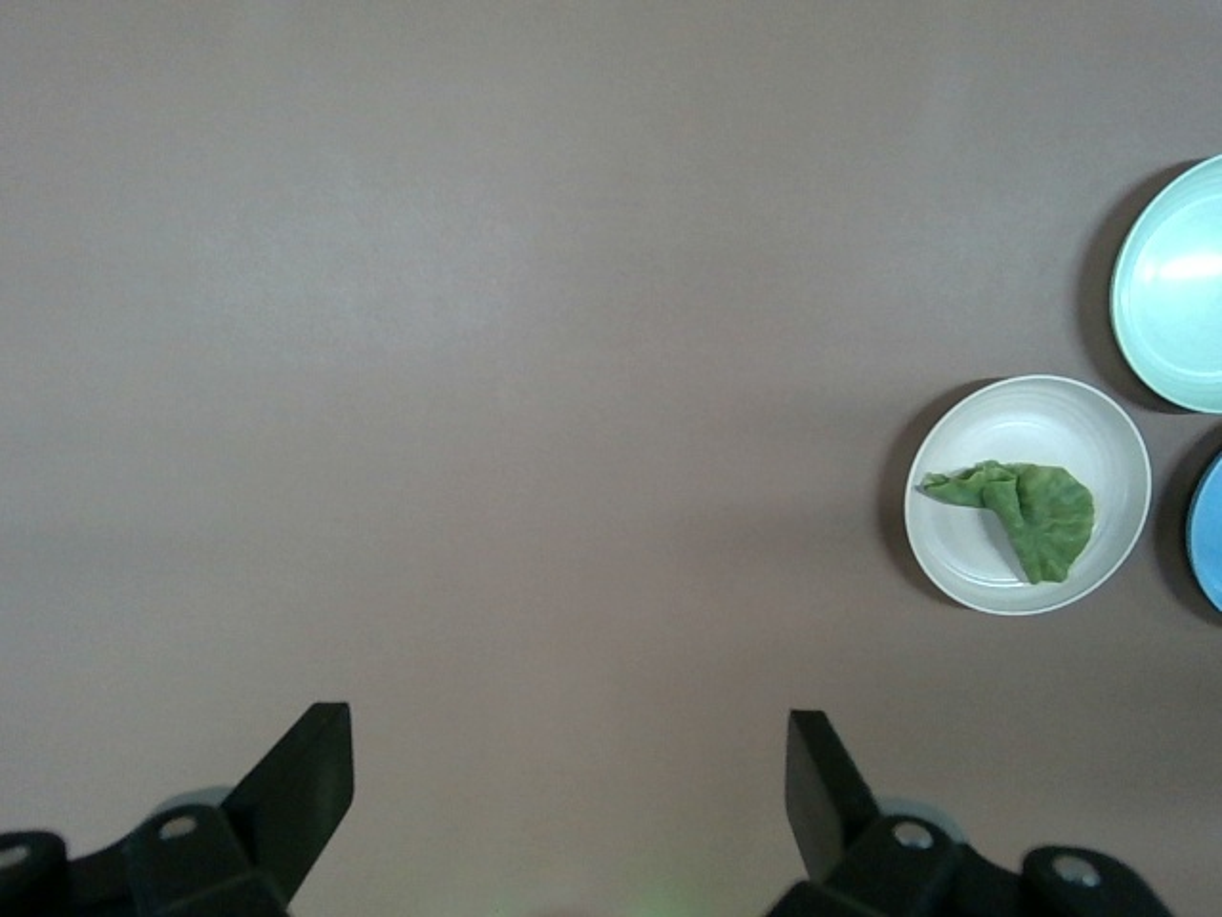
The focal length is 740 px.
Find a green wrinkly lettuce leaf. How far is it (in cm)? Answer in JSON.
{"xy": [1041, 505], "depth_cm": 59.1}
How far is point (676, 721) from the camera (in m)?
0.653
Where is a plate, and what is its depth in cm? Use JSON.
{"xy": [1028, 419], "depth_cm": 59.3}
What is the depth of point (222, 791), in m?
0.660
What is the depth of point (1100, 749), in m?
0.655
